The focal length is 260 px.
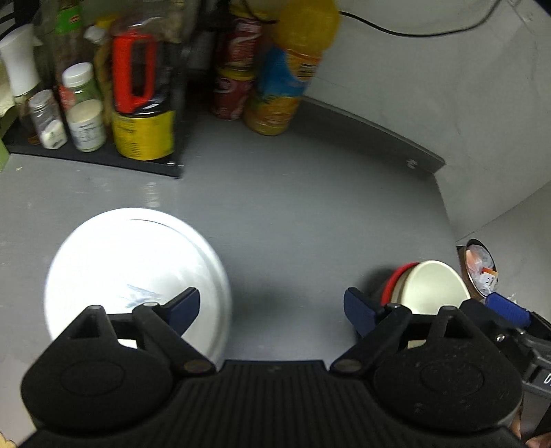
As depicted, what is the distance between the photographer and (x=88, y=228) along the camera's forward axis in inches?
8.91

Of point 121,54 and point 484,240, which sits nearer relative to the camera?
point 121,54

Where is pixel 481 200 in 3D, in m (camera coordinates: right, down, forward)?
(0.724, -0.108, 0.664)

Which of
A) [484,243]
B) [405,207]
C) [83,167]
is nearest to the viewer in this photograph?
[83,167]

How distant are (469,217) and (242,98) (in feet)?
2.972

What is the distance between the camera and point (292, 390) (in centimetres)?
5.1

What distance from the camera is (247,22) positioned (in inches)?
10.19

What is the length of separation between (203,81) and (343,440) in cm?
47.7

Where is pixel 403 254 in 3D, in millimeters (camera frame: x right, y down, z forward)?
(228, 40, 404)

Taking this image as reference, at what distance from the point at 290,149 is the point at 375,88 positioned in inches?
8.12

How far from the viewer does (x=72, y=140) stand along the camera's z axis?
0.292 metres

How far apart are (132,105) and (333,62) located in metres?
0.327

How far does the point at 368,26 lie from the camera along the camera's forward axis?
0.942 ft

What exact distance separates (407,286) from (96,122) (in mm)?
435

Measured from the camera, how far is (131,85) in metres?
0.211

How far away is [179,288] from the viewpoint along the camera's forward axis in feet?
0.857

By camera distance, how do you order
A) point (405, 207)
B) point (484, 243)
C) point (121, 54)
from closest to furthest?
point (121, 54) → point (405, 207) → point (484, 243)

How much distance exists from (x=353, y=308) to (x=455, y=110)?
52.7 centimetres

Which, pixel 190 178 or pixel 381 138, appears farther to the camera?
pixel 381 138

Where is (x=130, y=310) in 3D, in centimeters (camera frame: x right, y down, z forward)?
(-15.2, 8.5, 23.7)

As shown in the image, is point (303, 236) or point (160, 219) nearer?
point (160, 219)

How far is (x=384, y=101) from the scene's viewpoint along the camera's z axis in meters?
0.418

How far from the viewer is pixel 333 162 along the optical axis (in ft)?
1.452
